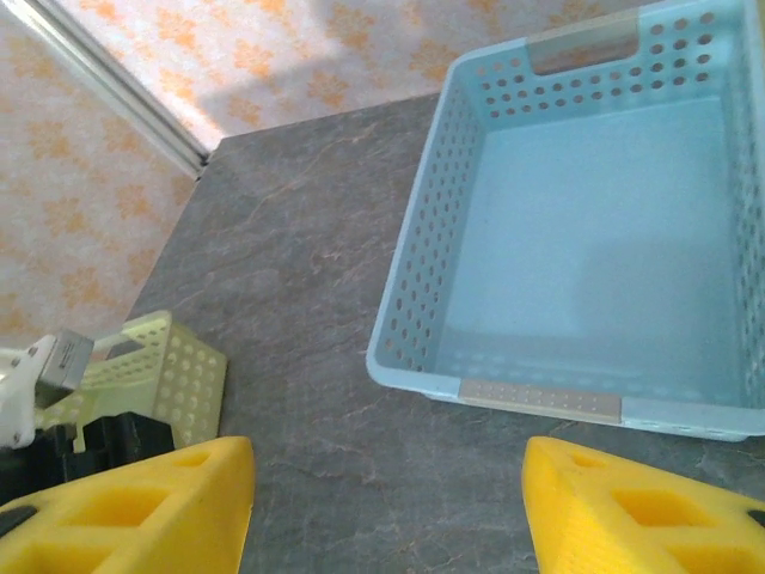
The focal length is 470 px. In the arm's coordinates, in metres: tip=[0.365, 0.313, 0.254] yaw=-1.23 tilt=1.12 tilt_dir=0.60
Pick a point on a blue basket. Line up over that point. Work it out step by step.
Blue basket: pixel (418, 298)
Spot straight below the gripper: (576, 551)
Gap right in the image ≈ -0.067 m
Gap up in the image ≈ 0.160 m
Image right, in the arm's axes = (cos(yaw), sin(yaw)) = (cos(-1.23), sin(-1.23)) = (0.334, -0.942)
Image up, in the arm's axes = (-sin(yaw), cos(yaw)) = (0.942, 0.334)
Move = gap right × image right + gap up × image up = -0.067 × (0.334, -0.942) + 0.160 × (0.942, 0.334) = (0.128, 0.117) m
Goal = tip + move = (0.365, 0.313) + (0.128, 0.117) = (0.493, 0.430) m
Length of the move = √(0.128² + 0.117²) = 0.173 m
Lined up before moving (within 0.02 m)? 0.173 ≥ 0.02, so no
